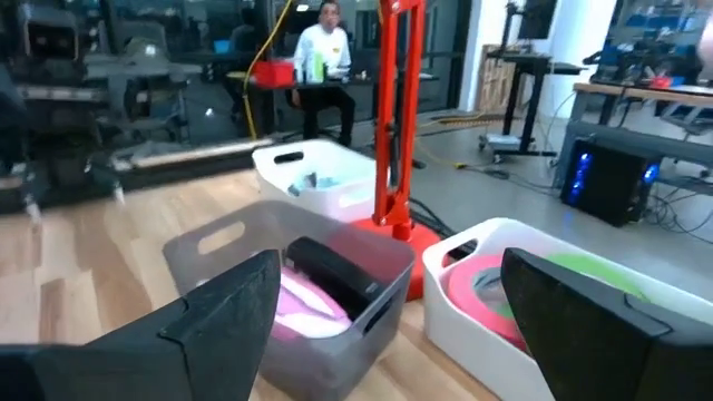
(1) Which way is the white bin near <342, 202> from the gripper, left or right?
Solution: Left
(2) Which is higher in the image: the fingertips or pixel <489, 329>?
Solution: The fingertips
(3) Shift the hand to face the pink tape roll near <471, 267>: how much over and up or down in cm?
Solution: 9.4 cm to the right, 12.8 cm down
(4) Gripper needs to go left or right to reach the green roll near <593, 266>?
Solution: Right
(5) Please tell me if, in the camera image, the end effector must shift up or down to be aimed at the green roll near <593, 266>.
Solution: Down
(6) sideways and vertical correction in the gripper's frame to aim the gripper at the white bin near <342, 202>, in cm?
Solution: 3.8 cm to the left, 10.9 cm down
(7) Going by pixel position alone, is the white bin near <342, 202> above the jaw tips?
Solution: Yes
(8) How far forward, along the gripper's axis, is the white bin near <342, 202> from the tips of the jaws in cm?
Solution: Approximately 33.8 cm
